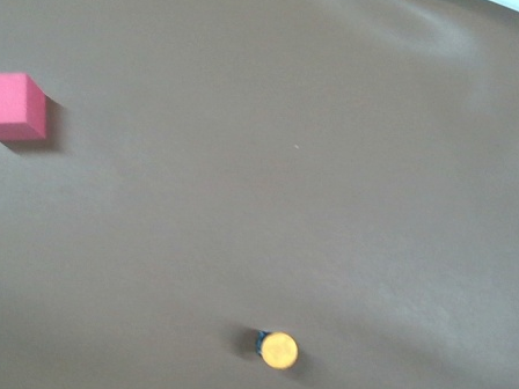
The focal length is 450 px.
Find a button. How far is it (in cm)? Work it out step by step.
Location: (276, 349)
Endpoints: (275, 368), (278, 331)
Span in pixels = sqrt((278 - 275)**2 + (368 - 331)**2) = 37 px
Physical span ~ 4.0 cm
Distance = focal length * physical span / span in pixels = 450 * 4.0 / 37 = 48.6 cm
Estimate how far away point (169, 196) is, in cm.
56.9
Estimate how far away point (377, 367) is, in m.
0.56
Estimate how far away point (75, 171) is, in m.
0.57
